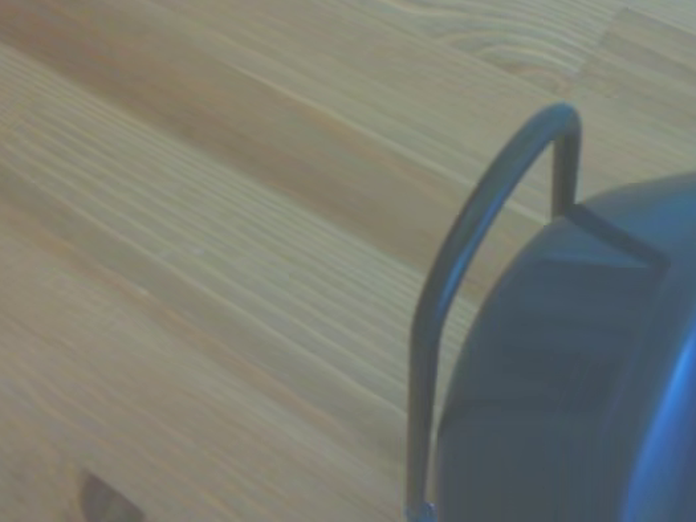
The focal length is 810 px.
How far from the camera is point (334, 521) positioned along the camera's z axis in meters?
0.230

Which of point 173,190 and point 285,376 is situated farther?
point 173,190

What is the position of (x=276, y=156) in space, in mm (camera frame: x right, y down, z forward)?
(-25, -36, 280)

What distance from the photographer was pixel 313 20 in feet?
0.990

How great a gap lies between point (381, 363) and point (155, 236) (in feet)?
0.290

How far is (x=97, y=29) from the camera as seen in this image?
1.030 ft

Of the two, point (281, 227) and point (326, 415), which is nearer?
point (326, 415)

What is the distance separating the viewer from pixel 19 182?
0.291 m

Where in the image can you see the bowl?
(639,379)

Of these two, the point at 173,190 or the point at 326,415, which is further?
the point at 173,190

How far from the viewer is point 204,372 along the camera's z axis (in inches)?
9.95

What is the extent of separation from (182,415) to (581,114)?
16.1 cm

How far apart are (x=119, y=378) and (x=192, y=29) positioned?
0.440ft

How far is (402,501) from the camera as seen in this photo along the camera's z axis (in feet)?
0.752

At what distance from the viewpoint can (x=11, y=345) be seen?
0.266 metres

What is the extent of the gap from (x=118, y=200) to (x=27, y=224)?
1.26 inches

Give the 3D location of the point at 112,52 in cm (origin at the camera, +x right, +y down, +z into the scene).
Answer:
(-8.8, -7.8, 30.8)

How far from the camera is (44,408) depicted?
256 millimetres
